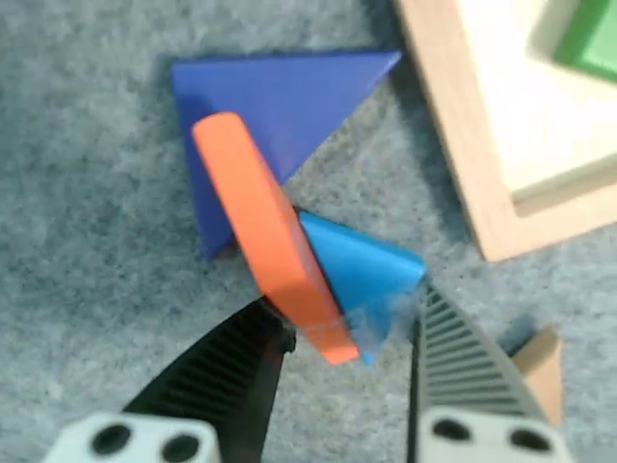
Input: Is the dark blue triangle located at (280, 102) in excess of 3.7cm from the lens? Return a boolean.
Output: true
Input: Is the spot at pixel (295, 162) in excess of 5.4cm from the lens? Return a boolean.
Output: true
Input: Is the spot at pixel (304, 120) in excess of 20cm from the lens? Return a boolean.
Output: false
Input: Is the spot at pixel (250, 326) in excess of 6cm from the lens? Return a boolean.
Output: true
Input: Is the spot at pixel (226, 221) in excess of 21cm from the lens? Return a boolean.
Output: false
